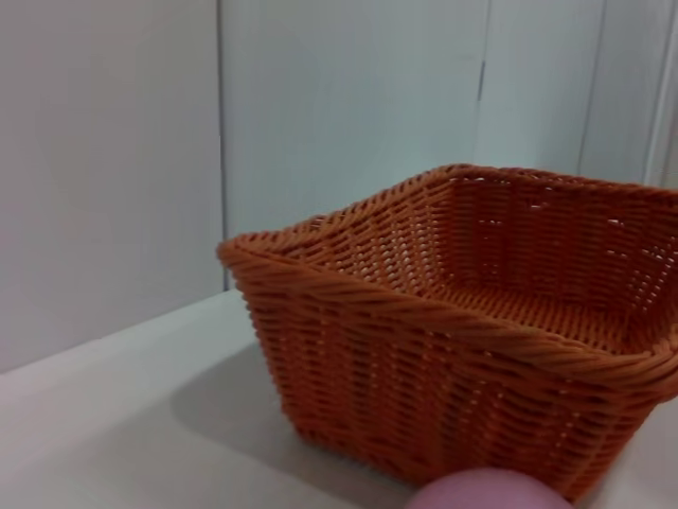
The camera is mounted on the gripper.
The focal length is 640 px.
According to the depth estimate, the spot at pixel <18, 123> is 36 cm from the camera.
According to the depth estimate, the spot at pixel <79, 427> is 35 cm from the camera.
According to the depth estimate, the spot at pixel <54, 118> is 38 cm from the camera.
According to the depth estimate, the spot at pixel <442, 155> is 73 cm from the camera.
